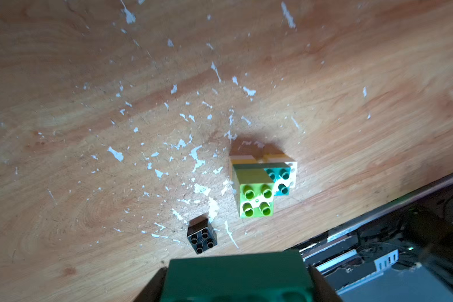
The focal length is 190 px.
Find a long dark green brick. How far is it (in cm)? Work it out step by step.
Position in the image: (238, 288)
Edge pixels: (160, 298), (313, 298)
Size in pixels = 313 - 160 = 153 px
True size ≈ 6.1 cm
Distance = focal length * true size / size in pixels = 190 * 6.1 / 153 = 7.6 cm
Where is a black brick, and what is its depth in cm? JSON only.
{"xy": [201, 236], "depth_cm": 26.3}
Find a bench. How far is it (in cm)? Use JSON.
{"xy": [76, 150], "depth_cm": 22.7}
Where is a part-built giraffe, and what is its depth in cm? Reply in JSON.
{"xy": [256, 191], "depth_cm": 17.4}
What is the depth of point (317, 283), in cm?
8.1
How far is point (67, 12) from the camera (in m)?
0.19
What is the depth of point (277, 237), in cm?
30.7
